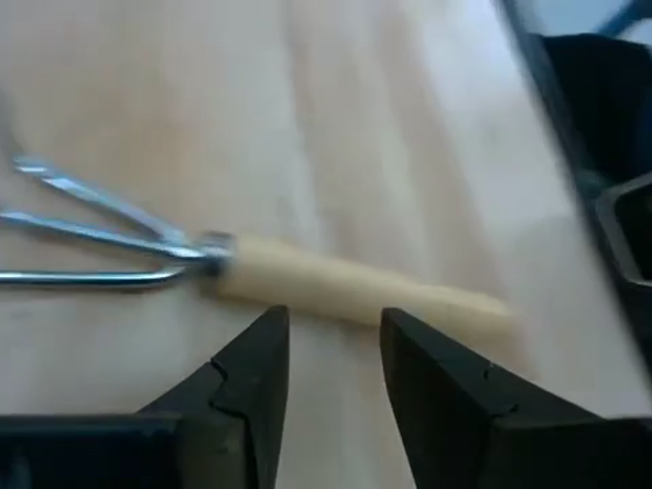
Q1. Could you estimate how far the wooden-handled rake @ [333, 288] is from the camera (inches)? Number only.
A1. 4.9

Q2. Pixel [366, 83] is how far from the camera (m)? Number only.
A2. 0.175

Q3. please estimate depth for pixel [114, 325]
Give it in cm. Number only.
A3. 10.3

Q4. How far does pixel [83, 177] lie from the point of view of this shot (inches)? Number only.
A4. 4.4

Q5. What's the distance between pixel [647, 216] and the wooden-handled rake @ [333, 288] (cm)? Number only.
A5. 14.4

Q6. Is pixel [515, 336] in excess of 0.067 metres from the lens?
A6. Yes

